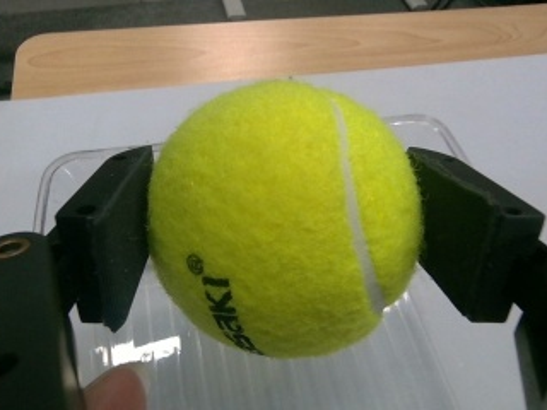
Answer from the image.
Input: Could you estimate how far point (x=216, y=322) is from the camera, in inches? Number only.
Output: 3.4
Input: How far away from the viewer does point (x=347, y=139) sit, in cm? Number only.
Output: 7.8
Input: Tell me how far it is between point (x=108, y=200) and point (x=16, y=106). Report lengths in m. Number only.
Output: 0.205
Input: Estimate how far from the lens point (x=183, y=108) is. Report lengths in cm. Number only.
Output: 24.5
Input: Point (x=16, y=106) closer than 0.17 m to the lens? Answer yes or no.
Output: no
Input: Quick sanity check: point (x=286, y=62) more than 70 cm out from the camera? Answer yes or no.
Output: no
